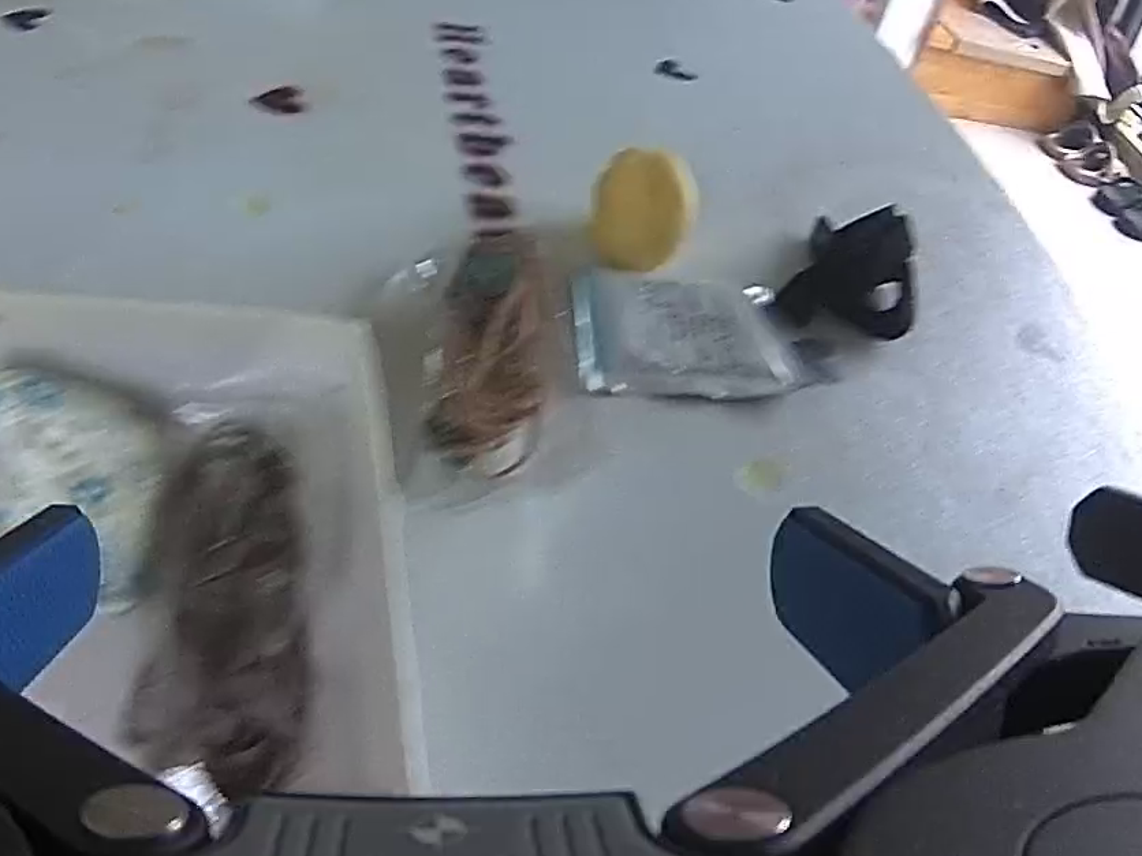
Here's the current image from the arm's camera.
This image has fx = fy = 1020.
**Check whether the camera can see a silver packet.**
yes

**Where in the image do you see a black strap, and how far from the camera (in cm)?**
(855, 273), 44.1 centimetres

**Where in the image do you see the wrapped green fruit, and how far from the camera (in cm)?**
I can't see the wrapped green fruit here.

